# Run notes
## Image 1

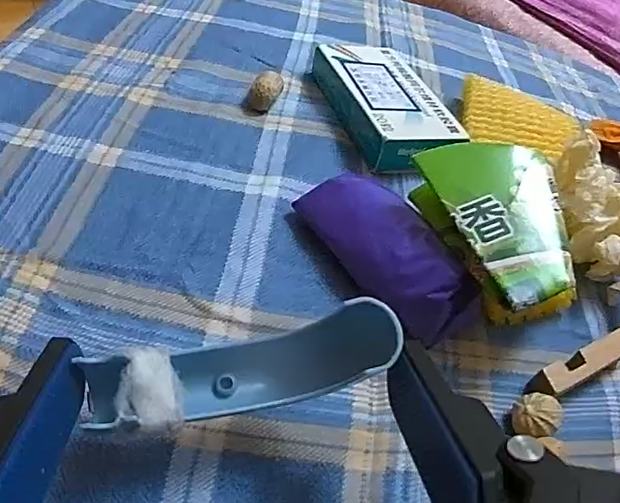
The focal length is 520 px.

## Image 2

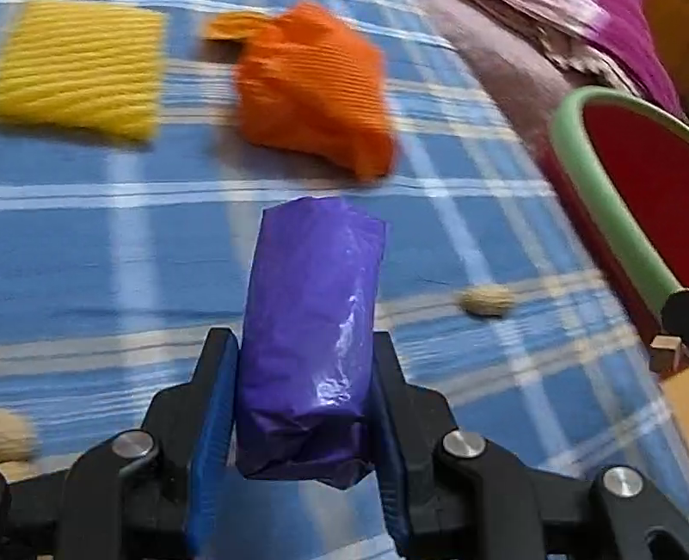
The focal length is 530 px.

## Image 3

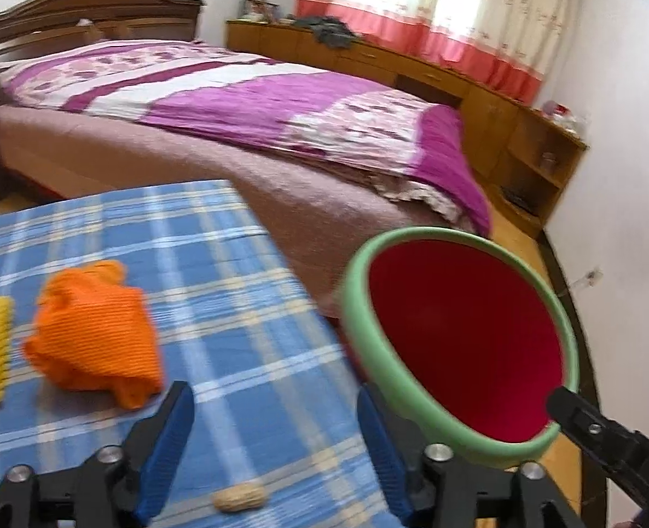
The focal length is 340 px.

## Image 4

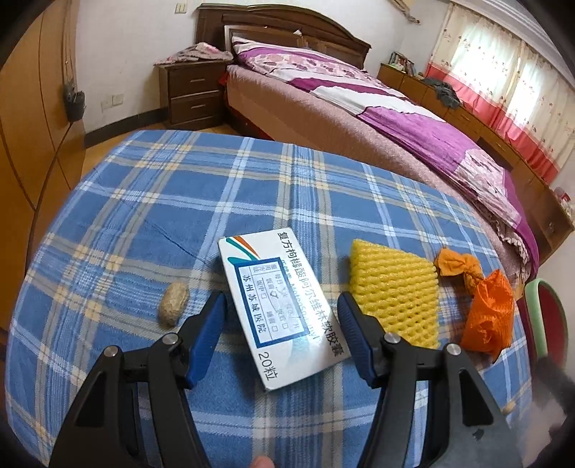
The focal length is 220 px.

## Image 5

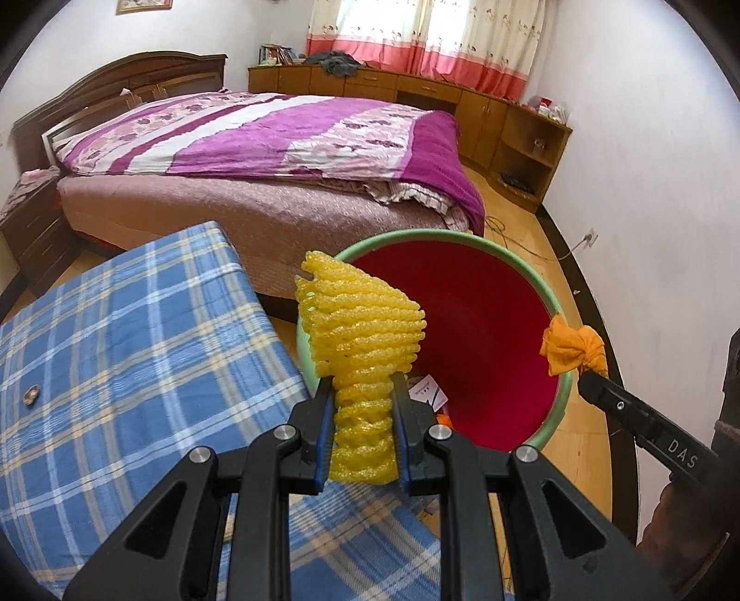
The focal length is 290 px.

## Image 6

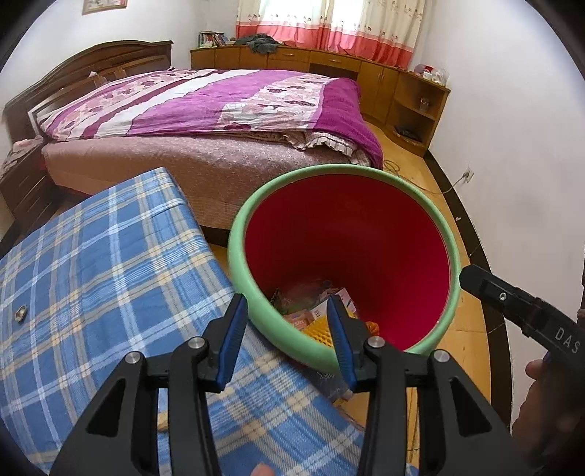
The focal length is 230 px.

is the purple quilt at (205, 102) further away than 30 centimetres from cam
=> Yes
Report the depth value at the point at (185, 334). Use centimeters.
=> About 15.5 centimetres
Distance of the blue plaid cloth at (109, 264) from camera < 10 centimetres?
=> No
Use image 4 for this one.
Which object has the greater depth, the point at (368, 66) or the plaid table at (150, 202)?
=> The point at (368, 66)
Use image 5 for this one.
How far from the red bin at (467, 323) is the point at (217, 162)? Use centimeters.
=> About 74.6 centimetres
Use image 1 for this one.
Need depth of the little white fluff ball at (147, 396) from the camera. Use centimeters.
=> About 10.5 centimetres
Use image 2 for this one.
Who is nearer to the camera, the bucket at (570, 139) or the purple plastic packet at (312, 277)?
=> The purple plastic packet
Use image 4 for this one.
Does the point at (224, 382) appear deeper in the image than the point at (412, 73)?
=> No
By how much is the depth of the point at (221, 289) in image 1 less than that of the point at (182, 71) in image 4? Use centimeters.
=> 77.8 centimetres
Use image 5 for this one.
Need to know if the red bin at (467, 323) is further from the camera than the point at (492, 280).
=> Yes
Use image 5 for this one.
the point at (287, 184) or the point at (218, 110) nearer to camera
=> The point at (287, 184)
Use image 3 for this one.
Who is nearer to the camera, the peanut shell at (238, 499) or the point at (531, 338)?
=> The peanut shell at (238, 499)
